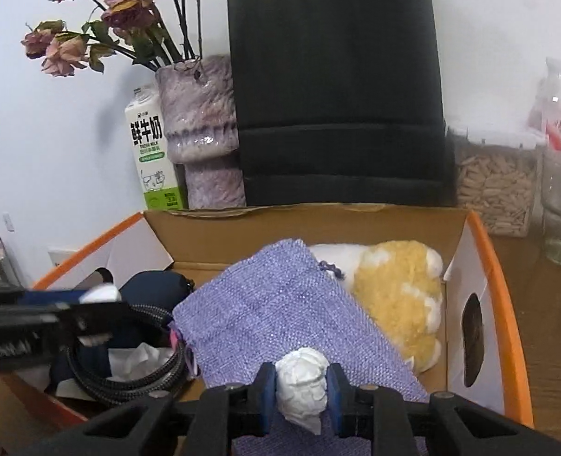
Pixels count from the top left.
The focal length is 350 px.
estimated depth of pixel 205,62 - 42.3cm
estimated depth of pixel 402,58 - 31.7cm
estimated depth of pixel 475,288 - 18.3cm
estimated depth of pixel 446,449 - 5.9cm
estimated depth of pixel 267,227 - 31.5cm
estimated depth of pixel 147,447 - 5.9cm
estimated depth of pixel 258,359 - 17.1cm
